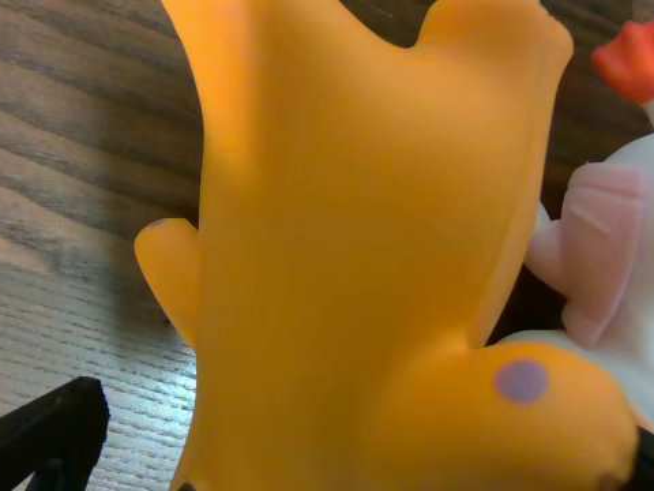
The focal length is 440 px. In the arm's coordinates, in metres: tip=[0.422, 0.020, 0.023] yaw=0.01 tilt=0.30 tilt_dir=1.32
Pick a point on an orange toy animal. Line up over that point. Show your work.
Orange toy animal: at (334, 287)
Going straight down, the gripper lands at: (304, 403)
Gap right in the picture ≈ 0.003 m
Gap up in the picture ≈ 0.030 m
Picture right, in the arm's axes = (cos(yaw), sin(yaw)) = (cos(0.01), sin(0.01)) = (1.000, 0.010)
Picture up, in the arm's axes = (-sin(yaw), cos(yaw)) = (-0.010, 1.000)
Move = gap right × picture right + gap up × picture up = 0.003 × (1.000, 0.010) + 0.030 × (-0.010, 1.000) = (0.003, 0.030) m
Goal = tip + move = (0.422, 0.020) + (0.003, 0.030) = (0.425, 0.050) m
Distance to move = √(0.003² + 0.030²) = 0.030 m
Already lined up (within 0.02 m)? 0.030 ≥ 0.02, so no
